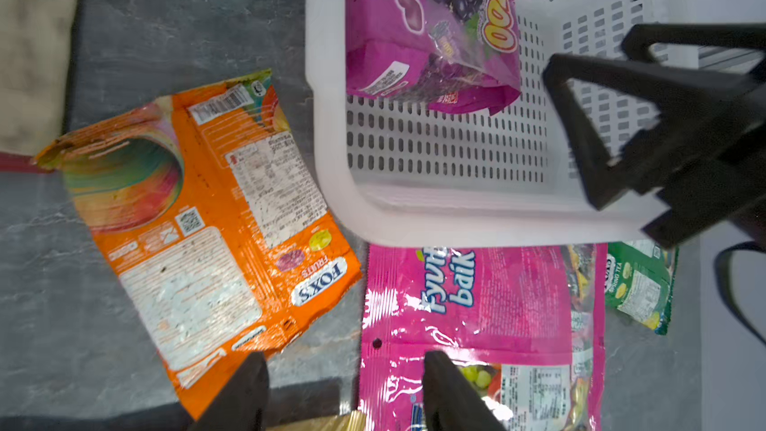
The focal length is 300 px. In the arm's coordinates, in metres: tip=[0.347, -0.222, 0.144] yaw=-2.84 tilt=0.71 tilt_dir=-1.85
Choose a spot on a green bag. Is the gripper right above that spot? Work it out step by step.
Green bag: pixel (640, 289)
Spot straight below the gripper: (271, 299)
Gap right in the image ≈ 0.429 m
Gap up in the image ≈ -0.028 m (measured parallel to the ground, though from here the point appears above the landing spot)
Image right, in the arm's axes = (cos(yaw), sin(yaw)) = (cos(-2.84), sin(-2.84)) = (-0.955, -0.297)
Image up, in the arm's axes = (-sin(yaw), cos(yaw)) = (0.297, -0.955)
Move = gap right · image right + gap up · image up = 0.429 · (-0.955, -0.297) + (-0.028) · (0.297, -0.955) = (-0.418, -0.101) m
Goal = tip + move = (0.347, -0.222) + (-0.418, -0.101) = (-0.071, -0.323) m
Length of the move = √((-0.418)² + (-0.101)²) = 0.430 m
Lined up (within 0.02 m)? 0.430 ≥ 0.02, so no
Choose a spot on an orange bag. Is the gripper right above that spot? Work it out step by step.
Orange bag: pixel (207, 234)
Spot straight below the gripper: (271, 299)
Gap right in the image ≈ -0.038 m
Gap up in the image ≈ 0.039 m
Image right, in the arm's axes = (cos(yaw), sin(yaw)) = (cos(-2.84), sin(-2.84)) = (-0.955, -0.297)
Image up, in the arm's axes = (-sin(yaw), cos(yaw)) = (0.297, -0.955)
Move = gap right · image right + gap up · image up = -0.038 · (-0.955, -0.297) + 0.039 · (0.297, -0.955) = (0.048, -0.026) m
Goal = tip + move = (0.347, -0.222) + (0.048, -0.026) = (0.395, -0.248) m
Length of the move = √(0.048² + (-0.026)²) = 0.055 m
Lined up (within 0.02 m)? 0.055 ≥ 0.02, so no
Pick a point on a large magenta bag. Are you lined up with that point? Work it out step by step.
Large magenta bag: pixel (481, 325)
Spot straight below the gripper: (271, 299)
Gap right in the image ≈ 0.166 m
Gap up in the image ≈ -0.032 m
Image right, in the arm's axes = (cos(yaw), sin(yaw)) = (cos(-2.84), sin(-2.84)) = (-0.955, -0.297)
Image up, in the arm's axes = (-sin(yaw), cos(yaw)) = (0.297, -0.955)
Move = gap right · image right + gap up · image up = 0.166 · (-0.955, -0.297) + (-0.032) · (0.297, -0.955) = (-0.168, -0.019) m
Goal = tip + move = (0.347, -0.222) + (-0.168, -0.019) = (0.179, -0.241) m
Length of the move = √((-0.168)² + (-0.019)²) = 0.169 m
Lined up (within 0.02 m)? 0.169 ≥ 0.02, so no
